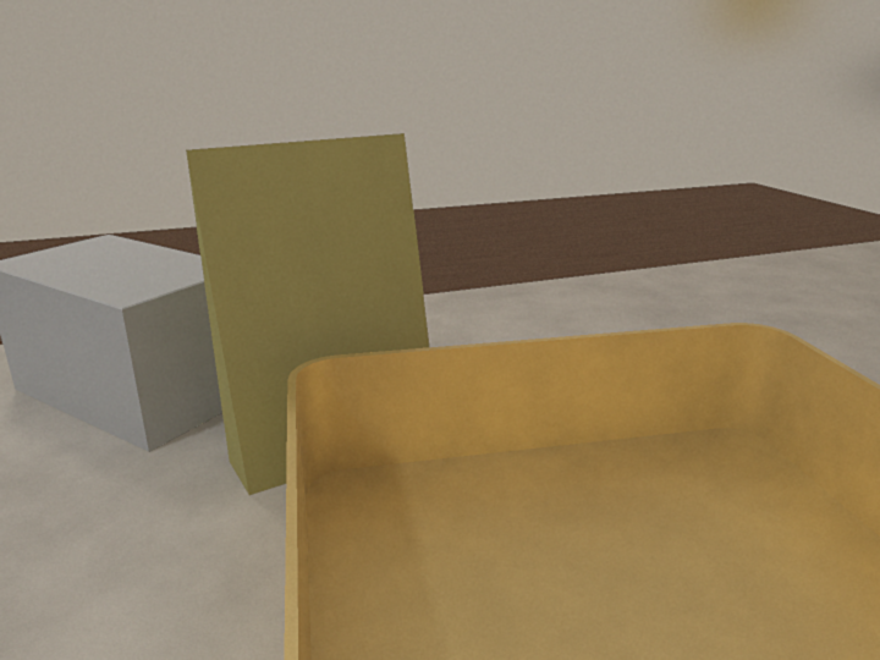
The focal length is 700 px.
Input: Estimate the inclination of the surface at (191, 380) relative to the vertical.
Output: 0 degrees
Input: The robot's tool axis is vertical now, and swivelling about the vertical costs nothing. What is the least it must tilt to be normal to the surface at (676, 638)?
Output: 0 degrees
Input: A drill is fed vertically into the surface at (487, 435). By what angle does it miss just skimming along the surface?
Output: 0 degrees
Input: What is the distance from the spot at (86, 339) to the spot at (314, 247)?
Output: 0.162 metres
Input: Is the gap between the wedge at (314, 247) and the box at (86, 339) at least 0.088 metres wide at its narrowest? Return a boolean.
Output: False
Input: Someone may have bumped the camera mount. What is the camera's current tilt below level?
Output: 23 degrees
